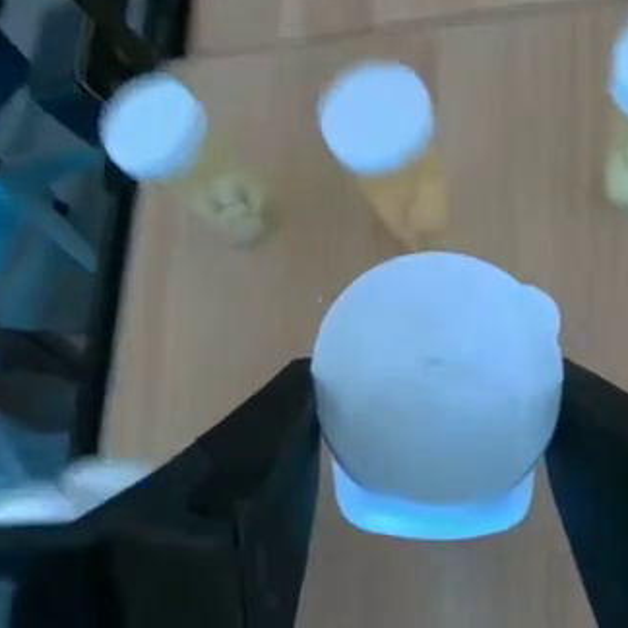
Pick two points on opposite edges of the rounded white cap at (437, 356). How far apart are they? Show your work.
True size ≈ 4.4 cm
Edge pixels: (437, 252), (437, 537)
Apparent size = 537 − 252 = 285 px
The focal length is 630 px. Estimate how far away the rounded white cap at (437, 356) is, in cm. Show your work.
Distance from the camera = focal length × true size / apparent size = 630 × 4.4 / 285 = 9.7 cm
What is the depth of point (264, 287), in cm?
20.9
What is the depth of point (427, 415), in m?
0.09
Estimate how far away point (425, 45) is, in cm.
22.1
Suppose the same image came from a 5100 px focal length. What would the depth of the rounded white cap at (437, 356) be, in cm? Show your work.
Distance from the camera = focal length × true size / apparent size = 5100 × 4.4 / 285 = 78.7 cm
